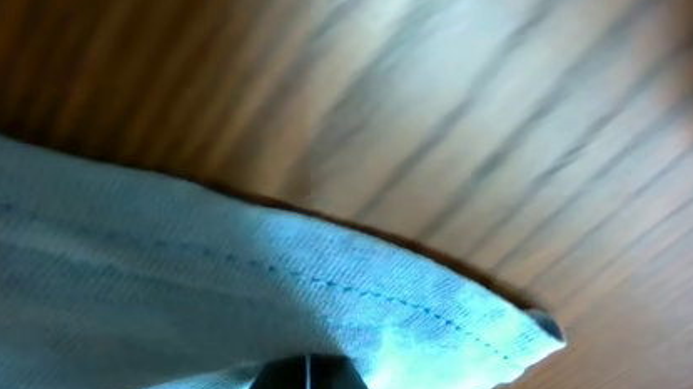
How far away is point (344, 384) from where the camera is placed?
0.08m

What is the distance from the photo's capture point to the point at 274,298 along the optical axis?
0.265ft

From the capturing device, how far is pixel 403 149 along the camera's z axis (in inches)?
2.68

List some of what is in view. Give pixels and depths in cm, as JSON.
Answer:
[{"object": "hem", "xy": [446, 318], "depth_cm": 9.5}]

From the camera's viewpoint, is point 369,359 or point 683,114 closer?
point 683,114

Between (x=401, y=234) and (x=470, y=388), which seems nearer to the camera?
(x=401, y=234)

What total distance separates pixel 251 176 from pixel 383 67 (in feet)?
0.07

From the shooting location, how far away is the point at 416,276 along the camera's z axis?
8.5cm

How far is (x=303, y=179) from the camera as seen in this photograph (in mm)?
67

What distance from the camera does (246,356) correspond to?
0.09 metres

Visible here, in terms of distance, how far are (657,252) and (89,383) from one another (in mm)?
101

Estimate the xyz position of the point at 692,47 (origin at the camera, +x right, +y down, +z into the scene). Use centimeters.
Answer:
(4.3, -1.8, 6.9)

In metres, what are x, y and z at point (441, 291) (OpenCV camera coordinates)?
(0.015, 0.016, 0.090)

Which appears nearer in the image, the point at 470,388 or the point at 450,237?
the point at 450,237

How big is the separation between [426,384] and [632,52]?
0.07m

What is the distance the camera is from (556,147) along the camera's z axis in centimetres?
7.5

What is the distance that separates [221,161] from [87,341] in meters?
0.04

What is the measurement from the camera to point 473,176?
2.94 inches
